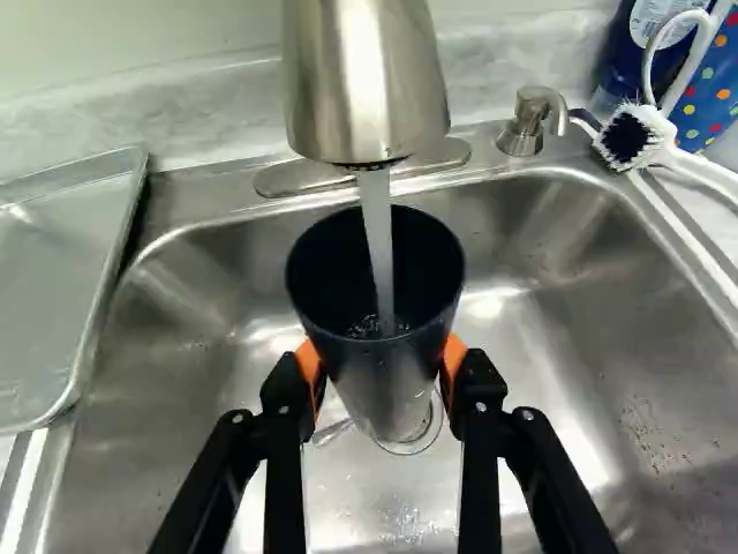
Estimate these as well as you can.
viewer distance to point (569, 253) - 362 millimetres
less depth (the faucet near (363, 81) vs point (484, 147)) - the faucet near (363, 81)
distance from camera to point (340, 319) - 179 millimetres
the sink near (588, 381) → the faucet near (363, 81) length - 443 millimetres
point (418, 236) vs the sink near (588, 381) closest - point (418, 236)
